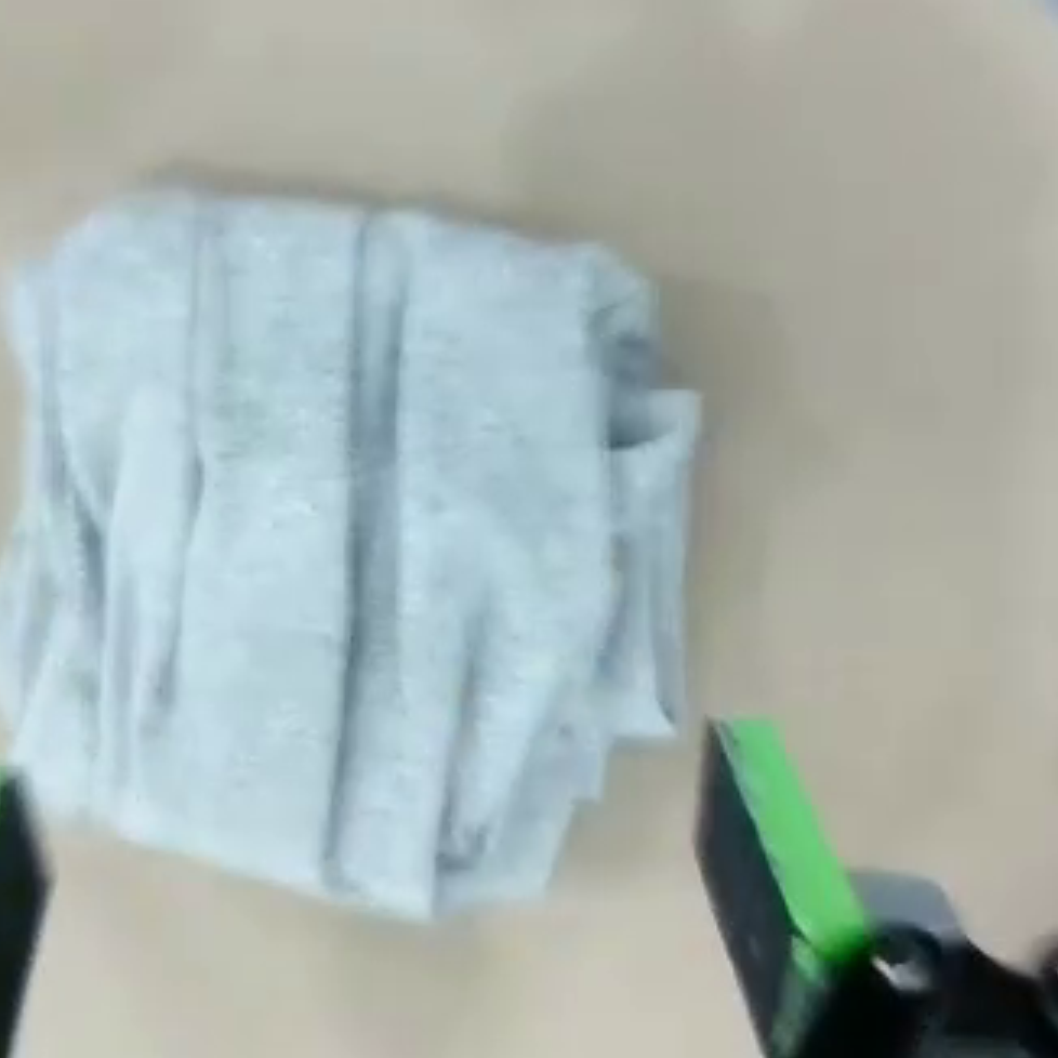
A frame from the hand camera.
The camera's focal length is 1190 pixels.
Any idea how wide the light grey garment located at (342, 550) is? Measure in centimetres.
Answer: 17.3 centimetres.
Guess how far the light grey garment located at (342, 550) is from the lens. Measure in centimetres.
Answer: 26.4 centimetres.
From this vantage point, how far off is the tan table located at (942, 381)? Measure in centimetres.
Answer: 27.9 centimetres.
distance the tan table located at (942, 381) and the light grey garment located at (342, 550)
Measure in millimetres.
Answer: 155 millimetres.
